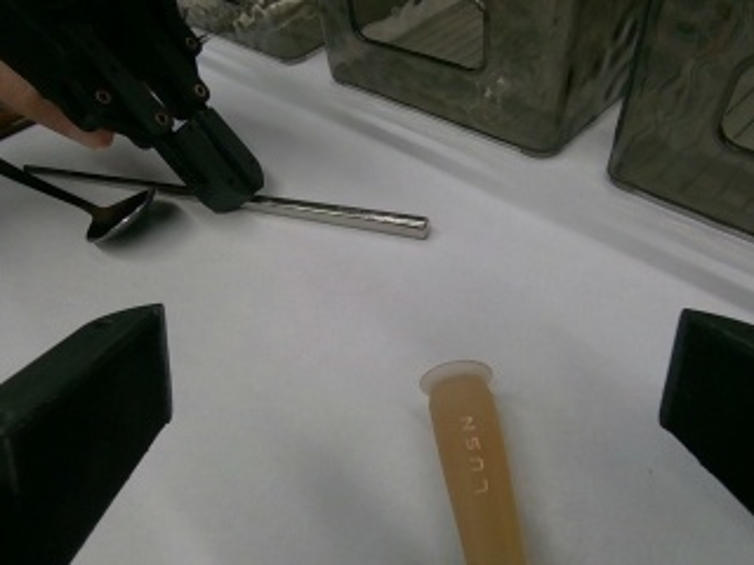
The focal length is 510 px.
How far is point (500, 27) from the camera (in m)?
0.20
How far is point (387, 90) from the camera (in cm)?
26.9
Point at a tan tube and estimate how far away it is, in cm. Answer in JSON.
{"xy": [455, 382], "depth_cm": 14.8}
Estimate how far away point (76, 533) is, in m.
0.07
